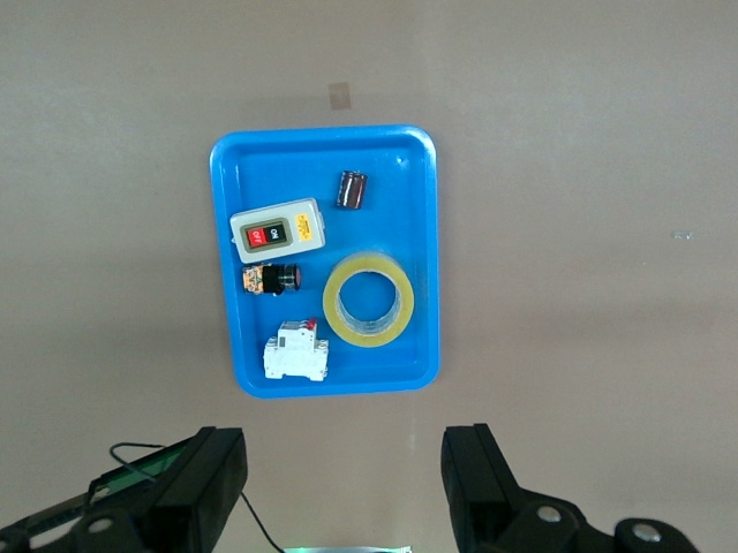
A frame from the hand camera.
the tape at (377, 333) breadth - 10.8 cm
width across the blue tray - 26.3 cm
